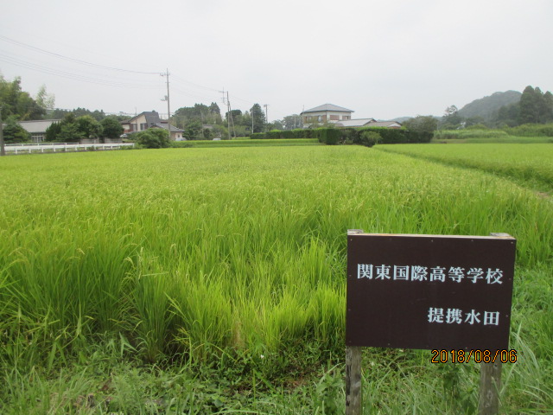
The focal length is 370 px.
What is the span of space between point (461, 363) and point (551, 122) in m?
63.3

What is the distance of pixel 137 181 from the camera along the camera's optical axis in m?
6.84

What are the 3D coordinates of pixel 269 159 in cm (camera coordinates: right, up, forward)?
(-28, 185, 1436)

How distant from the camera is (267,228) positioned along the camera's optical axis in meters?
3.34

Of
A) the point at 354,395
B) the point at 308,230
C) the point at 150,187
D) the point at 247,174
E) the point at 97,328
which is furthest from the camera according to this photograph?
the point at 247,174

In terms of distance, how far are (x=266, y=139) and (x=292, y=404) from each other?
49.2 m

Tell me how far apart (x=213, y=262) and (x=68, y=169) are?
952 cm

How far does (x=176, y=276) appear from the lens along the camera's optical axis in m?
2.25

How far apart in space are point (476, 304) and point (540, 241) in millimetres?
2733

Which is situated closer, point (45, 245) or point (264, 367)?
point (264, 367)

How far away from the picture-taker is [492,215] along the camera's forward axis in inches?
164

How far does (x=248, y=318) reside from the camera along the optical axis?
204 centimetres

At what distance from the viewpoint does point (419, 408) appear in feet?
4.96

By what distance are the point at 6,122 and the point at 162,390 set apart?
158 ft

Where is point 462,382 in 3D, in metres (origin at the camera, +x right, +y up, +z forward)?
(0.85, -0.80, 1.69)

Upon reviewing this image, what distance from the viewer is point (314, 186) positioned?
559 cm

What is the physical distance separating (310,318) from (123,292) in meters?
1.18

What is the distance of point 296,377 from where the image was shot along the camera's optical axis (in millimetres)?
1921

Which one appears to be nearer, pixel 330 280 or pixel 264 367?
pixel 264 367

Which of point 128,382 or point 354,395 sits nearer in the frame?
point 354,395

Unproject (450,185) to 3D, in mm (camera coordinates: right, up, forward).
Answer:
(2527, 320, 5406)

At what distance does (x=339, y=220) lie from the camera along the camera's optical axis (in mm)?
3625

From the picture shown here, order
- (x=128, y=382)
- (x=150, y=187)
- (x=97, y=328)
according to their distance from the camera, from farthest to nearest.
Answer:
1. (x=150, y=187)
2. (x=97, y=328)
3. (x=128, y=382)
